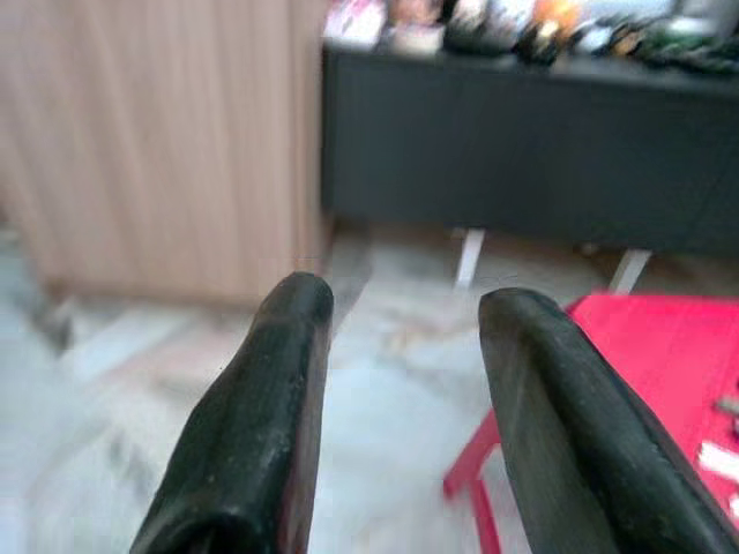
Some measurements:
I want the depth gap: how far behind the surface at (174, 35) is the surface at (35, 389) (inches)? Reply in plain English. By about 7.9 in.
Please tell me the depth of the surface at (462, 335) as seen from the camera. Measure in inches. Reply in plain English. That's 42.9 in.
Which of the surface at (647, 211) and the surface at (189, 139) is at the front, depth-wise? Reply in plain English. The surface at (189, 139) sits closer.
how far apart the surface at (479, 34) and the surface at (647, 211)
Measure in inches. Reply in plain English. Just about 19.6 in.
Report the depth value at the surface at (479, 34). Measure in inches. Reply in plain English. About 34.8 in from the camera.
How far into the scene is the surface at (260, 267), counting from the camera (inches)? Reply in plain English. The surface at (260, 267) sits about 36.0 in away.
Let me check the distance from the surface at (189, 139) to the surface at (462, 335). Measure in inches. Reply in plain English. About 27.7 in.
